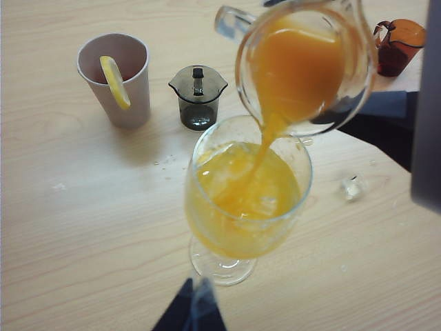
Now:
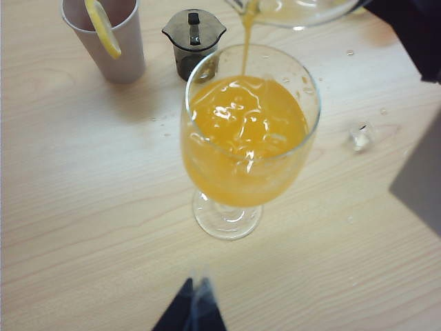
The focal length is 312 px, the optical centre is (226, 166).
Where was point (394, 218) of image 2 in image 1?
[385, 267]
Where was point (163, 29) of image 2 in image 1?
[170, 83]
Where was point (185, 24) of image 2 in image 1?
[190, 78]
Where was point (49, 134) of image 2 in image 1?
[55, 174]
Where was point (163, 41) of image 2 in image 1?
[168, 90]
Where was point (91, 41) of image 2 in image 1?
[103, 92]
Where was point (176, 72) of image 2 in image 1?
[179, 120]
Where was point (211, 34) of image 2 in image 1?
[214, 87]
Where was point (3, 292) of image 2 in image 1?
out of view
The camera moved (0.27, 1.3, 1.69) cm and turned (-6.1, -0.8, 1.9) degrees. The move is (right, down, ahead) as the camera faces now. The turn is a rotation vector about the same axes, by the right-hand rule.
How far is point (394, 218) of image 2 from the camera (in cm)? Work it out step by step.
Match in image 1: (385, 267)
Lens distortion: small
Corrected for the turn = (385, 267) rotated by (6.1, 0.8, -1.9) degrees = (389, 227)
Parallax in y = 227 - 218 = 9 px, too small to triangulate
Depth ≈ 33.6 cm
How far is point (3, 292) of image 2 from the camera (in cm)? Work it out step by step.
Match in image 1: out of view, so can't triangulate
Depth ≈ 29.1 cm
